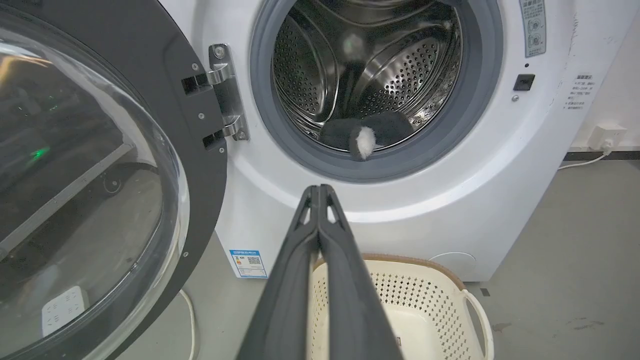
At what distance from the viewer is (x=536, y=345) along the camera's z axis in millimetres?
466

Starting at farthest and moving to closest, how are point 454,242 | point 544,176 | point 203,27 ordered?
point 454,242, point 544,176, point 203,27

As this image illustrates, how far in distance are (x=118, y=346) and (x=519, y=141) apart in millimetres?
555

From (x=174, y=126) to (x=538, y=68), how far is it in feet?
1.546

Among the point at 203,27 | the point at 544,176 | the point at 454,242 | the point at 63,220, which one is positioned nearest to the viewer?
the point at 63,220

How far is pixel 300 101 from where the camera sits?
0.497 metres

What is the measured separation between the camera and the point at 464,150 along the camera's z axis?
38.7 centimetres

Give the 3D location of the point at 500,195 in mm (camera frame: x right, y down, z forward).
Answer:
(316, 39, 408)

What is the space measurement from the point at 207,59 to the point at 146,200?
0.200 meters

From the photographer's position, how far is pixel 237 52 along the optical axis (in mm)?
331

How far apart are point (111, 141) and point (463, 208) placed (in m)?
0.514

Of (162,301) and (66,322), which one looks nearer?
(66,322)

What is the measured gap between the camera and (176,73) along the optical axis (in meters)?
0.268

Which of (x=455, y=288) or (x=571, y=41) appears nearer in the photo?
(x=571, y=41)

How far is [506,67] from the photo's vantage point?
314 millimetres

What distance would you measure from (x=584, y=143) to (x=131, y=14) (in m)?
1.410

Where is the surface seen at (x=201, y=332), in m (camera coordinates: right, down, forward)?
(-0.261, 0.361, 0.540)

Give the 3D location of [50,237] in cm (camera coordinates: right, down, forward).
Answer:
(-27.4, 6.6, 23.8)

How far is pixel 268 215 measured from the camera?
47.6cm

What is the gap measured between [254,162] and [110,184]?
0.208 meters

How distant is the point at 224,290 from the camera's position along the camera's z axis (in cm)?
61.9

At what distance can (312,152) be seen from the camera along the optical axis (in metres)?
0.428

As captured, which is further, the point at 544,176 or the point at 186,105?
the point at 544,176
